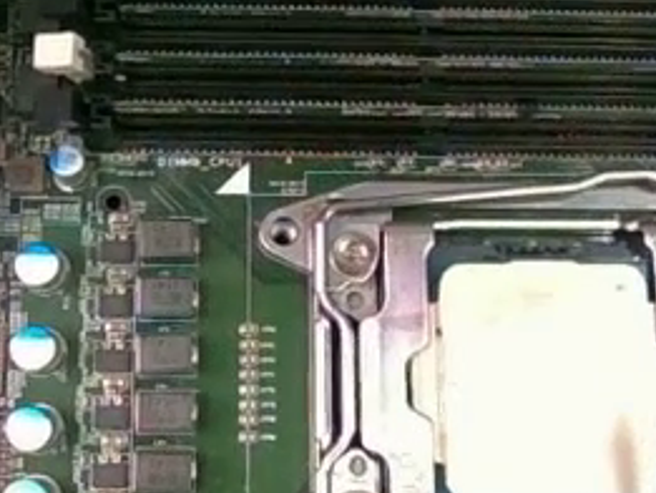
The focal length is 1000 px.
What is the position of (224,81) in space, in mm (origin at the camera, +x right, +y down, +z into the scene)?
(-20, -32, 193)

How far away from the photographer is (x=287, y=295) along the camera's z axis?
7.45 inches

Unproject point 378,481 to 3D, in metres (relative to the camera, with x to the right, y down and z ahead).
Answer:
(0.009, 0.042, 0.181)

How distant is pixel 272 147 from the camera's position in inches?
7.59

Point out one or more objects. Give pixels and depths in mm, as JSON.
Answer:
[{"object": "cpu", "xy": [556, 386], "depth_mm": 183}]

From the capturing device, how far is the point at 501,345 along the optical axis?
0.602 ft

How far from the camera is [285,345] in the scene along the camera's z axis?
0.614 ft

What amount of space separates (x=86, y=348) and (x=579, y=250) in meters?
0.095

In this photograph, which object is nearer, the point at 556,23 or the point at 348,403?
the point at 348,403

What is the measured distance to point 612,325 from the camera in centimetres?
18.6

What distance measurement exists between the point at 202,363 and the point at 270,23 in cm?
6.8

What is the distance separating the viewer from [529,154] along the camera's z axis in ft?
0.652

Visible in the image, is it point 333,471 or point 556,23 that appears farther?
point 556,23

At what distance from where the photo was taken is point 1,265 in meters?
0.185

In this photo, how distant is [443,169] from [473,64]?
0.022 m

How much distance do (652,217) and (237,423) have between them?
0.289 feet

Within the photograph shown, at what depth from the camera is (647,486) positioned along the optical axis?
0.595ft
